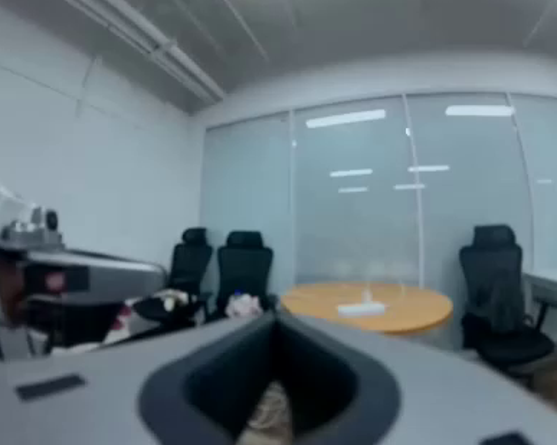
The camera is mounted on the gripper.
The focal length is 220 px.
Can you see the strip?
Yep.
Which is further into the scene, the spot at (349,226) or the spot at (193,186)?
spot at (193,186)
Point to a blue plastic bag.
Can't see any blue plastic bag.
